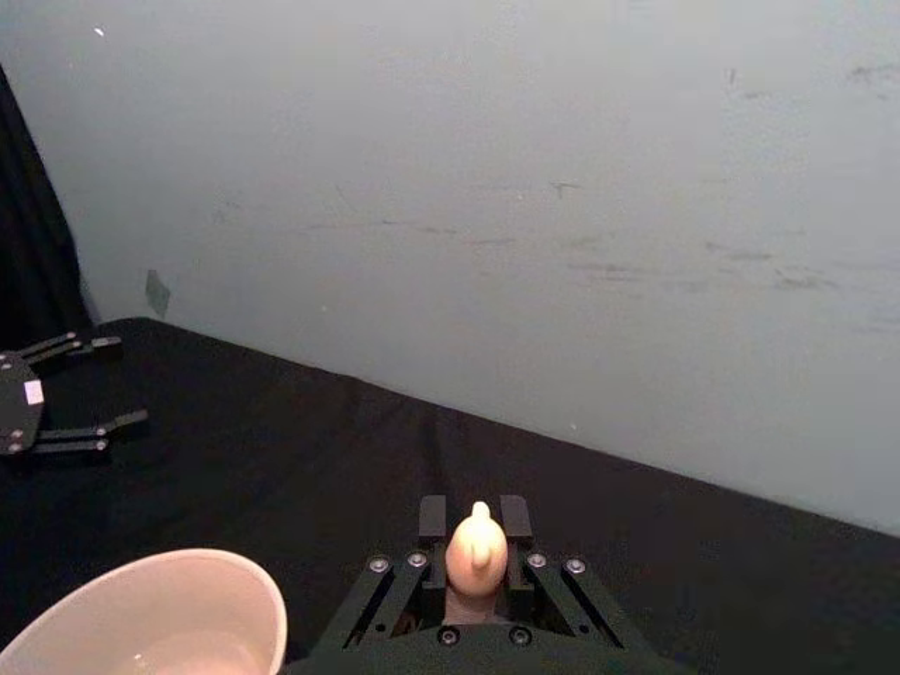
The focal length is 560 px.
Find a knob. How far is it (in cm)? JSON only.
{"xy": [478, 543], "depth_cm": 13.9}
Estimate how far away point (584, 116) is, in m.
0.377
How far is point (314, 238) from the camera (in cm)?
56.7
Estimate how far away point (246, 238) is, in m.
0.627
